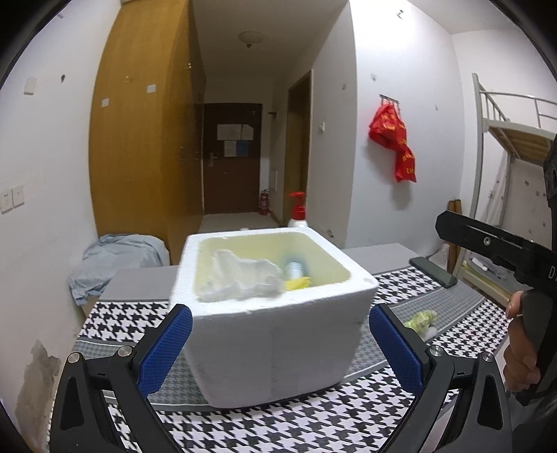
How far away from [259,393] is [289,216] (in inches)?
112.85

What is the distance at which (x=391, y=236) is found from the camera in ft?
5.418

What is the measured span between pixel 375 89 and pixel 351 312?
165.0 centimetres

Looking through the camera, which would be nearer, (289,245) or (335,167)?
(289,245)

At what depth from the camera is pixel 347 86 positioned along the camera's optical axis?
4.044 feet

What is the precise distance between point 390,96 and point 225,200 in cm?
318.3

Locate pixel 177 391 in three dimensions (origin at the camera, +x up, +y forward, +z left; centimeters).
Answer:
(-19.3, 20.6, 13.4)

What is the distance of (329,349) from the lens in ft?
0.624

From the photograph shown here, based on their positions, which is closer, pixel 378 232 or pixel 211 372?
pixel 211 372

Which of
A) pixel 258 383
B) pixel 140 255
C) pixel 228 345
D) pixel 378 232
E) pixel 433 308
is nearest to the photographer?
pixel 228 345

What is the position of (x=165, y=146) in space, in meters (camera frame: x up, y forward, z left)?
(0.637, 1.173, 0.762)

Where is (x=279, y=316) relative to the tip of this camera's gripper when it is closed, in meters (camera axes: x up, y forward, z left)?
(-0.020, 0.021, 0.001)

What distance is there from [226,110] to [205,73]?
2.731 feet

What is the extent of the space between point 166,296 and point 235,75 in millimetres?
3945

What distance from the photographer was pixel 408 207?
5.225ft

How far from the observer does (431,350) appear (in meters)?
0.062

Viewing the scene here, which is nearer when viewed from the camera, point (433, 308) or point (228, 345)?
point (228, 345)

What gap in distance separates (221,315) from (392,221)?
5.773 feet

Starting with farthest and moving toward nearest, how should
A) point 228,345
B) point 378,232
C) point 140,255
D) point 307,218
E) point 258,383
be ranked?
1. point 307,218
2. point 378,232
3. point 140,255
4. point 258,383
5. point 228,345

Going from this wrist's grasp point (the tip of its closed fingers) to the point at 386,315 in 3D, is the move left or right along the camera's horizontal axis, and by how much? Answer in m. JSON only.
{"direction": "right", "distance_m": 0.053}

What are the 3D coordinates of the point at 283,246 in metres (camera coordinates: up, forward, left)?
(-0.006, 0.309, -0.005)

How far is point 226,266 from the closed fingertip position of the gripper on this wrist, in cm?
5.7

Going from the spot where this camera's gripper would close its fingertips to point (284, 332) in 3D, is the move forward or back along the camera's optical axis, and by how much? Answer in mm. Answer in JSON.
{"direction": "forward", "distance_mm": 30}

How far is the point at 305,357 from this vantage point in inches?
7.22

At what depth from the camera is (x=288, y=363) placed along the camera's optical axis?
0.180 m

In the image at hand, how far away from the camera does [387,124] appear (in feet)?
3.831

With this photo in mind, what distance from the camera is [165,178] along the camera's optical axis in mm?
1256
